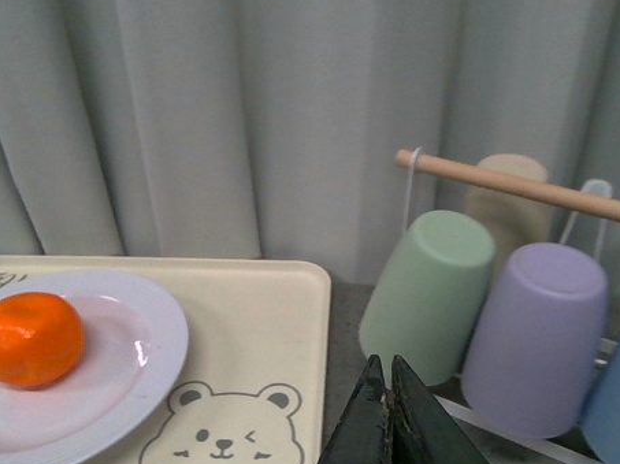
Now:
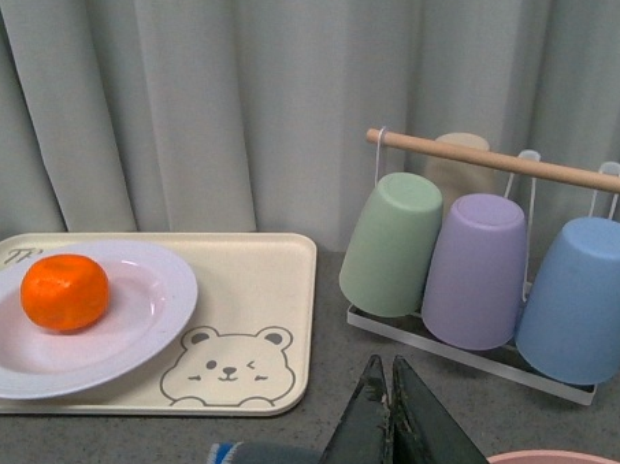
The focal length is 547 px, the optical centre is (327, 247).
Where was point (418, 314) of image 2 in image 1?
[456, 377]
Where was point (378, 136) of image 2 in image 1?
[411, 159]
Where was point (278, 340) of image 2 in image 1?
[284, 402]
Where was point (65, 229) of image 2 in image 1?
[40, 250]
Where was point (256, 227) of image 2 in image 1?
[261, 252]
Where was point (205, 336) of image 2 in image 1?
[197, 394]
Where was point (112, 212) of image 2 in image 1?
[94, 232]
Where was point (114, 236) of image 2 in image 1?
[95, 261]
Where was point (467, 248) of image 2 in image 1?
[530, 319]
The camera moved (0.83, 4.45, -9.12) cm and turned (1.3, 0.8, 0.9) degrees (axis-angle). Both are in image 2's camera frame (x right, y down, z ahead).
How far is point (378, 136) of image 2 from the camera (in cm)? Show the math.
Match in image 1: (411, 159)
Lens distortion: small
Without the rotation = (411, 159) rotated by (-1.3, -0.8, -0.9) degrees = (402, 171)
Disparity in y = 171 - 136 = 35 px
Pixels from centre = 171 - 247 = -76 px
Depth = (focal length · move down - pixels from centre · move ahead) / disparity = (547 · 4.45 - (-76) · (-9.12)) / 35 = (2434.15 - 693.12) / 35 = 1741.03 / 35 = 49.7 cm
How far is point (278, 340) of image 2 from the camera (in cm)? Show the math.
Match in image 1: (284, 402)
Lens distortion: small
Without the rotation = (284, 402) rotated by (-1.3, -0.8, -0.9) degrees = (279, 416)
Disparity in y = 416 - 340 = 76 px
Pixels from centre = 416 - 247 = 169 px
Depth = (focal length · move down - pixels from centre · move ahead) / disparity = (547 · 4.45 - 169 · (-9.12)) / 76 = (2434.15 - (-1541.28)) / 76 = 3975.43 / 76 = 52.3 cm
